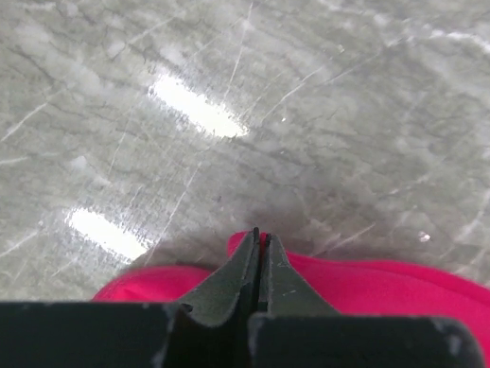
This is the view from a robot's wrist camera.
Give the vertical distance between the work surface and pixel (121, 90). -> It's 0 millimetres up.
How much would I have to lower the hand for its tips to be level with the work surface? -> The tips are 66 millimetres up.
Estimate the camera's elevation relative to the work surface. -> It's 212 millimetres up.
